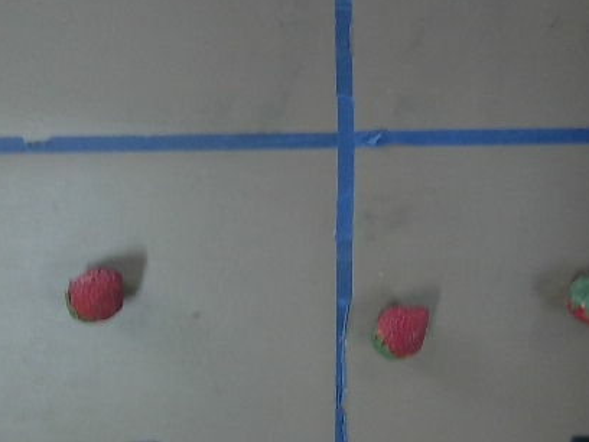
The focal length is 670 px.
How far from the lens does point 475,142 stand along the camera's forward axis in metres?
0.403

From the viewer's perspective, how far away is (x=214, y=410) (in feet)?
1.432

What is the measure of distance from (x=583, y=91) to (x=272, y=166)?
0.193m

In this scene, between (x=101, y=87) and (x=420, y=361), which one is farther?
(x=420, y=361)

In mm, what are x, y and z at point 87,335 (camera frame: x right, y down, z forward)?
(-129, 72, 423)

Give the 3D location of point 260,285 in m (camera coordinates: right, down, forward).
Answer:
(-0.021, 0.040, 0.419)

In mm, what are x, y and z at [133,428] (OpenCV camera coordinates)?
(-104, 134, 437)

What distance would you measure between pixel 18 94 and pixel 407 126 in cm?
22.8

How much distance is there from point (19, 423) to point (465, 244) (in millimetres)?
306

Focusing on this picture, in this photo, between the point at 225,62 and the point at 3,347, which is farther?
the point at 3,347

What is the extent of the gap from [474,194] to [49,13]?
0.887 feet

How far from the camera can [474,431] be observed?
44.5 cm

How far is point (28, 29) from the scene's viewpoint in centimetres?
38.3

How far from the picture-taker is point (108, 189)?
40.4 centimetres

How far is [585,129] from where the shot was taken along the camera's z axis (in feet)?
1.323

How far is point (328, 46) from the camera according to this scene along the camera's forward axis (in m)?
0.389

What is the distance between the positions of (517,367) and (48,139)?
32.6cm

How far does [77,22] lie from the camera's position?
38.3 cm

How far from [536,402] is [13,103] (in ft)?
1.237

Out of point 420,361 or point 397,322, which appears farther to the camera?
point 420,361

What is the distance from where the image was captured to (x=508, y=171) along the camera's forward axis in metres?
0.408
